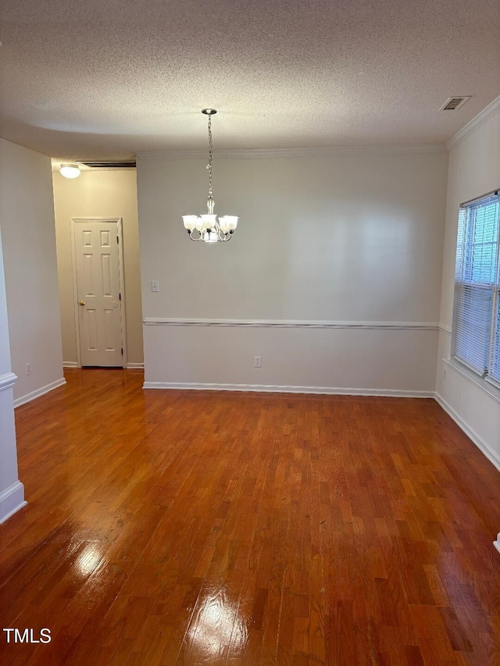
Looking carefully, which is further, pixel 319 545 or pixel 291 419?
pixel 291 419

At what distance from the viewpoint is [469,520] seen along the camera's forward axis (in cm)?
274

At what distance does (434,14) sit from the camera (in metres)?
2.20

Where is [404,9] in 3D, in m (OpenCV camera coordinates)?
(0.71, -1.49, 2.16)

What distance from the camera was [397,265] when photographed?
201 inches

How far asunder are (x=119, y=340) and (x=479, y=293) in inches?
184

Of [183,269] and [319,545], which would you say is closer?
[319,545]

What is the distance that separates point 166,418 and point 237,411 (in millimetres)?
717

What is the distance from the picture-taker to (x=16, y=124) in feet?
13.4

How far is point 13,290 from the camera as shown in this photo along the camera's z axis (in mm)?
4824

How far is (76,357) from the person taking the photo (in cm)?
680

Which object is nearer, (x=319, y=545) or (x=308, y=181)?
(x=319, y=545)

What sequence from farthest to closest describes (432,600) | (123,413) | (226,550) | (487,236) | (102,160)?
(102,160) > (123,413) > (487,236) > (226,550) > (432,600)

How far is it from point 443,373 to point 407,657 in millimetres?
3556

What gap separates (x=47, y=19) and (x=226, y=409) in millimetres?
3550

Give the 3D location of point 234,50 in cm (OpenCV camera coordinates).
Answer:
(-8, -157, 261)

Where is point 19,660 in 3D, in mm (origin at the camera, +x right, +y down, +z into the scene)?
(-879, 1246, 1785)

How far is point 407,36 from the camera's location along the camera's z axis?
2.42m

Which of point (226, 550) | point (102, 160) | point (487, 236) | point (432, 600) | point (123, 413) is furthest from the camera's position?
point (102, 160)

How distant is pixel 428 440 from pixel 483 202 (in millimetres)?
2078

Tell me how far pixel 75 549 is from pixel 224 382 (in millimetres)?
3194

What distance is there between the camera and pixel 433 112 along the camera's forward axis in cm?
375

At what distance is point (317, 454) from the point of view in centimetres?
371
